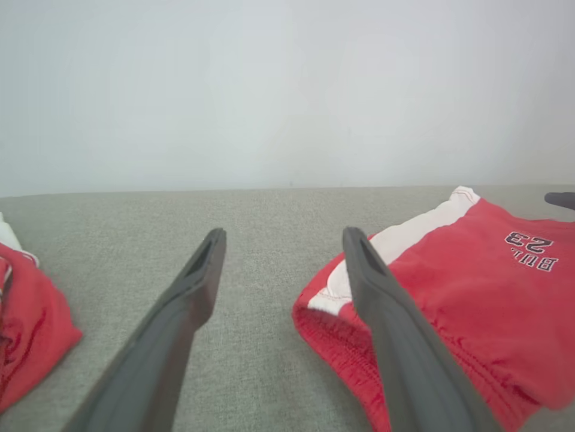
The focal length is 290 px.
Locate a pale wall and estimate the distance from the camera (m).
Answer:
[281, 90], 0.481 m

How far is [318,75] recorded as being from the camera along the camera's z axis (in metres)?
0.481

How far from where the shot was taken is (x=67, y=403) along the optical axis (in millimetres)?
145

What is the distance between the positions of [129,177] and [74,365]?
1.314 feet

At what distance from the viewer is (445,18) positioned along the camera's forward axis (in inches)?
18.73

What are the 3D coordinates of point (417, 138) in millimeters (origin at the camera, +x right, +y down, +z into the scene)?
(256, -150, 576)

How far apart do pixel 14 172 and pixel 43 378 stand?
0.462m

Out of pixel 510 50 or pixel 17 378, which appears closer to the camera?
pixel 17 378

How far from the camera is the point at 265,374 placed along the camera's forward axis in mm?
166

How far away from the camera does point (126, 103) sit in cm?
44.5

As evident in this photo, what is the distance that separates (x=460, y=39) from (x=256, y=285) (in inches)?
21.53

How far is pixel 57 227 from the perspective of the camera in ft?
0.928

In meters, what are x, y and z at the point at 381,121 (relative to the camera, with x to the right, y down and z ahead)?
(0.173, -0.173, 0.543)

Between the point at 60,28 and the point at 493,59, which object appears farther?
the point at 493,59

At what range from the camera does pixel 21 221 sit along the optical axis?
293mm

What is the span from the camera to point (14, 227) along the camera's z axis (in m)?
0.283

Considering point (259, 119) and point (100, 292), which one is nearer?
point (100, 292)

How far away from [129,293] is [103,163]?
0.360 m
